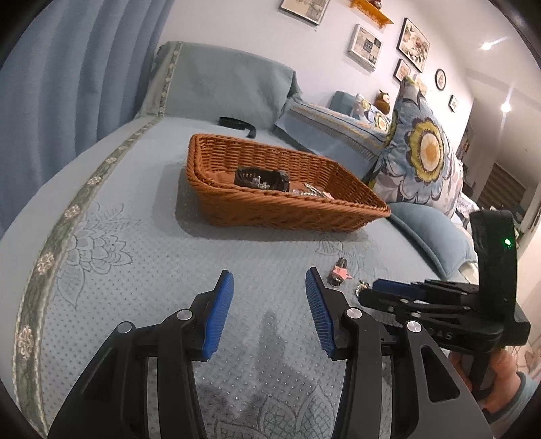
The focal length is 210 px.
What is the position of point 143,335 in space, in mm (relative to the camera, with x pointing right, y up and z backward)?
(-52, -47, -65)

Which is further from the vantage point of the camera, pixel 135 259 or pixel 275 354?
pixel 135 259

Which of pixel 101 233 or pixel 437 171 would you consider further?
pixel 437 171

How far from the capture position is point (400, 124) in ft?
1.387

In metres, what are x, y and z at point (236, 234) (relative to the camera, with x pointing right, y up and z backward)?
(-0.037, -0.013, -0.227)

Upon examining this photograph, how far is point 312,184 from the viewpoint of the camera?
401 millimetres

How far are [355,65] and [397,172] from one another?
132.4cm

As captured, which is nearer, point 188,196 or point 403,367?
point 403,367

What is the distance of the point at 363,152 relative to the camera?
57.5cm

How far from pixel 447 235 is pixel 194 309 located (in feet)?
1.826

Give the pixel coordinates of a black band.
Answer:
(237,123)

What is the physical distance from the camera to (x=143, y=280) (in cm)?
14.3

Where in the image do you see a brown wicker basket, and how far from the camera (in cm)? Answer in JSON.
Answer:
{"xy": [271, 203], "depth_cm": 19.2}

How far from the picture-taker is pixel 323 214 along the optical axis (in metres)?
0.248

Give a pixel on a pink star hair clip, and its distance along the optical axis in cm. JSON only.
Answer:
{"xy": [340, 272], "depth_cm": 20.8}

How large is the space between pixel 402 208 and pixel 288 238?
38.6 cm

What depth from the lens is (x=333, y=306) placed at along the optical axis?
8.6 centimetres

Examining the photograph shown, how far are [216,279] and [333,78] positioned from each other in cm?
157.8

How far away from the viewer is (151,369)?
0.090m

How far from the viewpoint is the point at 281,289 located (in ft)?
0.599
